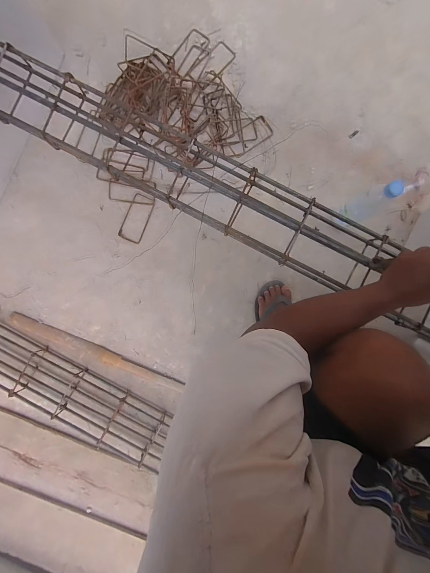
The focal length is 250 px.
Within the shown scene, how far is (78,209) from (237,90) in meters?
0.625

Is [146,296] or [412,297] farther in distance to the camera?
[146,296]

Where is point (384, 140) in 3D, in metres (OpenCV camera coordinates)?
(0.529, -0.456, 0.774)

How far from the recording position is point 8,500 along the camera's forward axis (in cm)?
82.4

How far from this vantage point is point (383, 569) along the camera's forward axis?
0.157m

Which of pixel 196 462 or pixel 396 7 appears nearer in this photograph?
pixel 196 462

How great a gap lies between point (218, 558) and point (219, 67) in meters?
1.049

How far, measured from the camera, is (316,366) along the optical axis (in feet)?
1.043

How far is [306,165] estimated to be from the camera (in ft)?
2.550

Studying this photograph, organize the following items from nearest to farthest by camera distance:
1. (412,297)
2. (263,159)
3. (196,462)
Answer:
1. (196,462)
2. (412,297)
3. (263,159)

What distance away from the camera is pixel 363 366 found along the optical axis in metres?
0.283

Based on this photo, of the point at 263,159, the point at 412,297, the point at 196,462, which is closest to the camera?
the point at 196,462

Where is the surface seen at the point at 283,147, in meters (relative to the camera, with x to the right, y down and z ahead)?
(0.212, -0.431, 0.773)

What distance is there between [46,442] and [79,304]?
1.556 ft

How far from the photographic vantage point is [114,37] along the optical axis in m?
0.788

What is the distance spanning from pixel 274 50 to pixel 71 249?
0.905 m

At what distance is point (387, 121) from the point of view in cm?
75.3

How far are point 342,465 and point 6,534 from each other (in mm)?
1179

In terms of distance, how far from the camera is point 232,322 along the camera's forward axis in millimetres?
791

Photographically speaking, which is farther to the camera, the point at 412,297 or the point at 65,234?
the point at 65,234

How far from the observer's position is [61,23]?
2.478 ft

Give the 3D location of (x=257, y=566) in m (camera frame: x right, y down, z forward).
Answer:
(0.022, 0.147, 0.129)

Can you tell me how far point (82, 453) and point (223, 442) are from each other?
88.2cm
